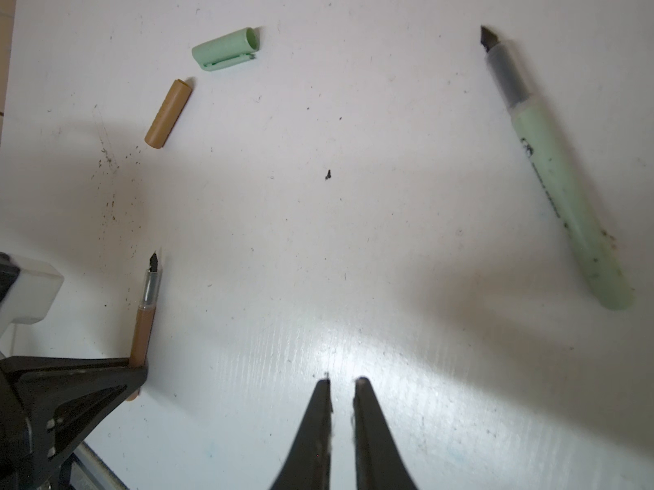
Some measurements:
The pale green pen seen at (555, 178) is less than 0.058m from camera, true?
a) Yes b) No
b)
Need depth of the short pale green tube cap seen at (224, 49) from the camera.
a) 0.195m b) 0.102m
a)
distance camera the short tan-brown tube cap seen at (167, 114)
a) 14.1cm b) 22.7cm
b)
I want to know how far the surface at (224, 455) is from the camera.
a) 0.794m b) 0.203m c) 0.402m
b)
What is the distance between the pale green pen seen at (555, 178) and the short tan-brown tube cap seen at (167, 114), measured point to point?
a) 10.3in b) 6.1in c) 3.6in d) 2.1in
a)
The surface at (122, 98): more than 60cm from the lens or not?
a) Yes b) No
b)
